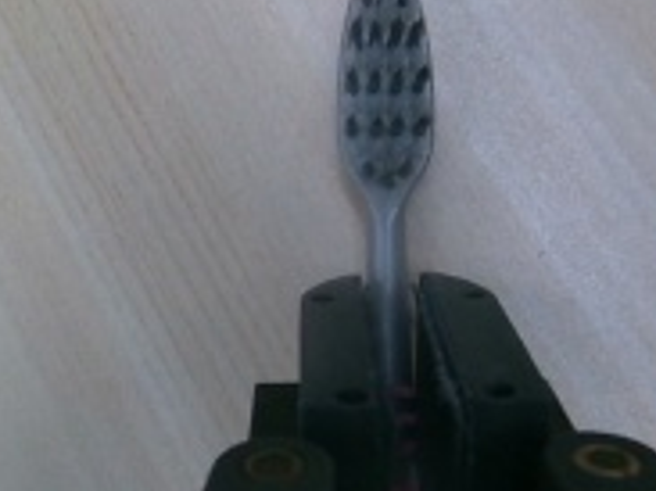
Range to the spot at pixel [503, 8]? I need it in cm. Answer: 11.4 centimeters.
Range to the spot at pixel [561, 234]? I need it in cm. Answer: 11.2 centimeters.
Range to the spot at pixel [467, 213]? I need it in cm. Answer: 11.4 centimeters.
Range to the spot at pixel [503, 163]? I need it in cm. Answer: 11.3 centimeters.
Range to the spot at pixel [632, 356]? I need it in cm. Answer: 11.0 centimeters.
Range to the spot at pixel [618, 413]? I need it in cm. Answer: 11.0 centimeters.
